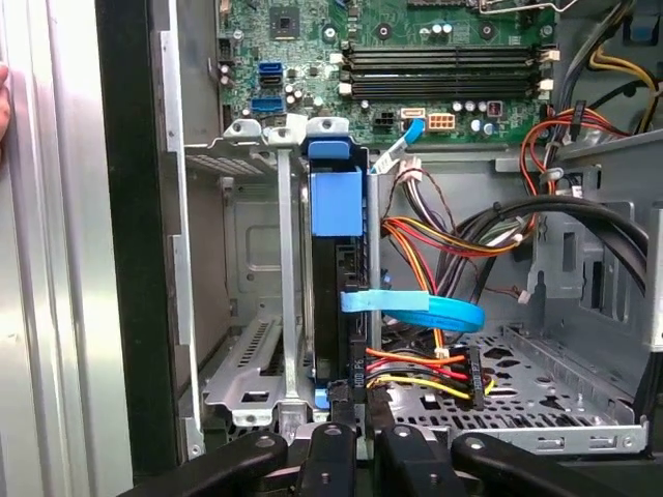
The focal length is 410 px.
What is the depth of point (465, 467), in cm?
10.2
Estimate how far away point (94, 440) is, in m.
0.348
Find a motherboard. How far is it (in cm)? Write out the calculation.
Pixel: (383, 64)
Endpoints: (219, 73), (549, 73)
Size in pixels = 549 - 219 = 330 px
Real size ≈ 23.3 cm
Depth = focal length · real size / size in pixels = 410 · 23.3 / 330 = 28.9 cm
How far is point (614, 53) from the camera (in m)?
0.311
